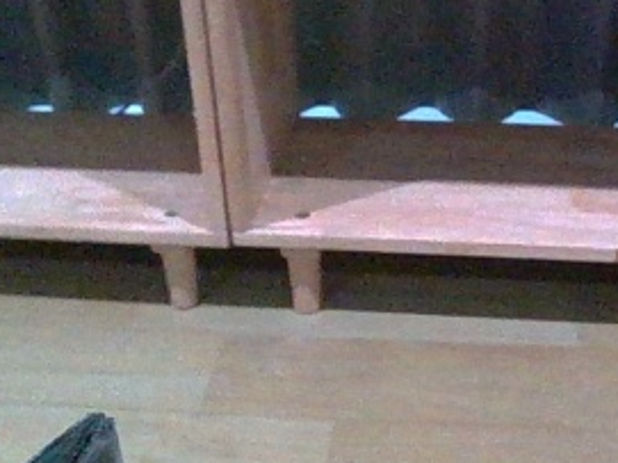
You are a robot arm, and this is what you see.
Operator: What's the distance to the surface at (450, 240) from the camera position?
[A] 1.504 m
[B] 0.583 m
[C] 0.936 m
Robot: C
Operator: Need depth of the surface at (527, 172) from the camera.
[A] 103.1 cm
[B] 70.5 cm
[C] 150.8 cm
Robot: A
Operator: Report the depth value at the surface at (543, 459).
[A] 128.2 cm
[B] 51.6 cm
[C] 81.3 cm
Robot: C
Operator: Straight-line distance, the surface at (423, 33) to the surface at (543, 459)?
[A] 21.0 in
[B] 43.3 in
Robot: A
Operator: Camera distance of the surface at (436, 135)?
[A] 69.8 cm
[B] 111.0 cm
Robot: B
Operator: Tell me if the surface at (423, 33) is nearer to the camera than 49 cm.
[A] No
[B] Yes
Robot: A
